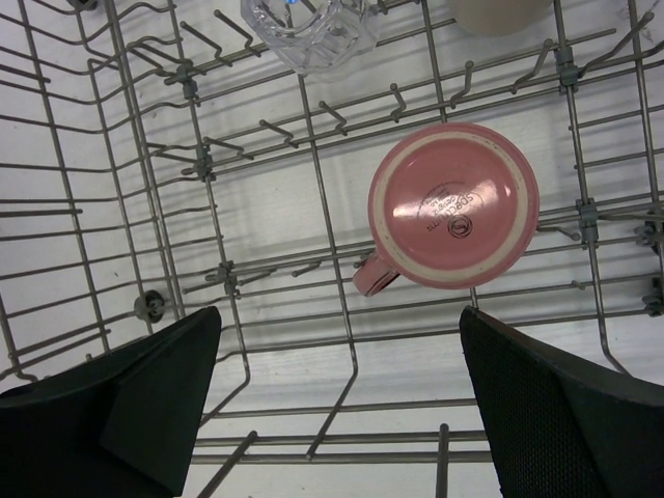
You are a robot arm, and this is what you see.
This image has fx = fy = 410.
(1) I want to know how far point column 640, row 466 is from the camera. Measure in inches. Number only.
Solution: 2.5
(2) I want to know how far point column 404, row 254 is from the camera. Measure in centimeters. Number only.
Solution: 21.2
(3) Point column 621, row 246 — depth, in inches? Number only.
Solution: 12.6
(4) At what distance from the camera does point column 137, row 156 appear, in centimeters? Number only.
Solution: 43.6
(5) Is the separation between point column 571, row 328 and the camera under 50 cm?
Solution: yes
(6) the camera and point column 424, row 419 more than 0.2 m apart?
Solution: yes
